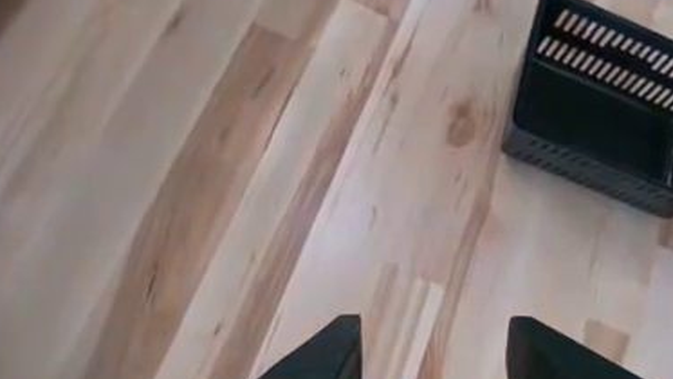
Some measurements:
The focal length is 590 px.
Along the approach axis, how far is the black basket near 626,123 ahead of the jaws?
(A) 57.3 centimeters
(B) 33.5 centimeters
(B) 33.5 centimeters
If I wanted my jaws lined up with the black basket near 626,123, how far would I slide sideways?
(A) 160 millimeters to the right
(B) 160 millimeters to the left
(A) 160 millimeters to the right
